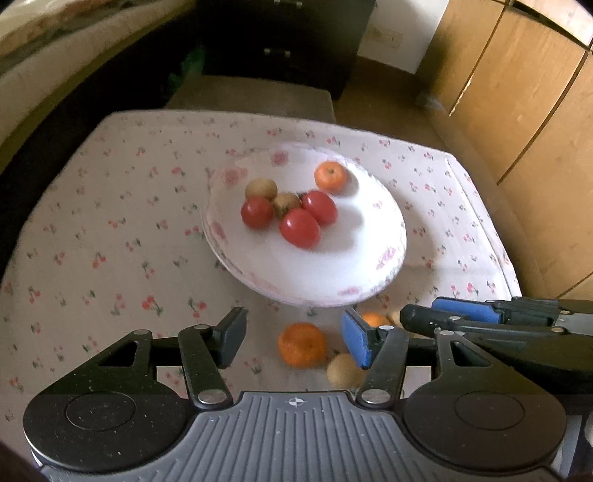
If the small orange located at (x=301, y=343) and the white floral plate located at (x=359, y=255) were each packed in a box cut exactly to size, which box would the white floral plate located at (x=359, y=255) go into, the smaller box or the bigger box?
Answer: the bigger box
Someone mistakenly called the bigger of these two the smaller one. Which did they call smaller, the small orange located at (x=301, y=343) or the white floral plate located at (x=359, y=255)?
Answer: the white floral plate
